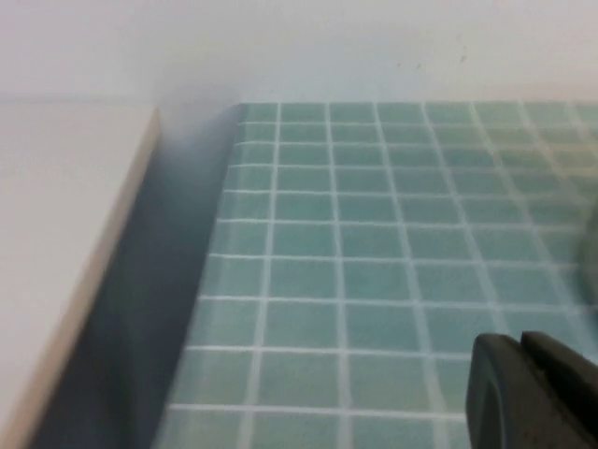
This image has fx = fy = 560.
> Can you tell how far point (267,382) is from the camera? Answer in a sentence.
The estimated depth of point (267,382) from the camera is 308 millimetres.
> How far do you reckon point (26,112) is from point (151,191)? Answer in a sentence.
The distance of point (26,112) from point (151,191) is about 153 millimetres.
> Quick one: depth of point (378,401)? Answer in a sentence.
The distance from the camera to point (378,401) is 303 millimetres.
> Which has the larger depth value, point (529,390) or point (151,191)? Answer in a sentence.
Depth comparison of point (529,390) and point (151,191): the farther is point (151,191).
